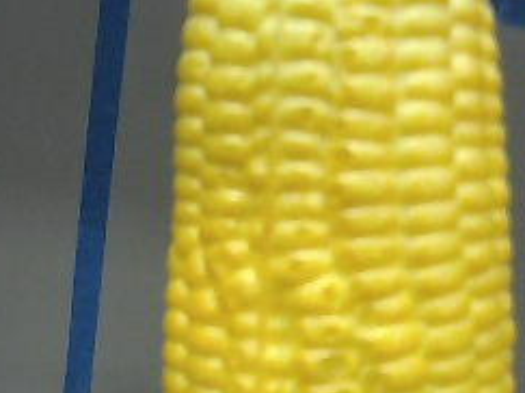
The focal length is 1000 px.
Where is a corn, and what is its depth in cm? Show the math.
Position in the image: (338, 370)
Opposite edges: (167, 306), (510, 306)
Apparent size = 510 − 167 = 343 px
Actual size ≈ 4.3 cm
Distance from the camera = focal length × actual size ÷ apparent size = 1000 × 4.3 ÷ 343 = 12.5 cm
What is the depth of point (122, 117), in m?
0.334
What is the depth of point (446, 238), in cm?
11.6
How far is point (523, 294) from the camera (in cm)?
34.5
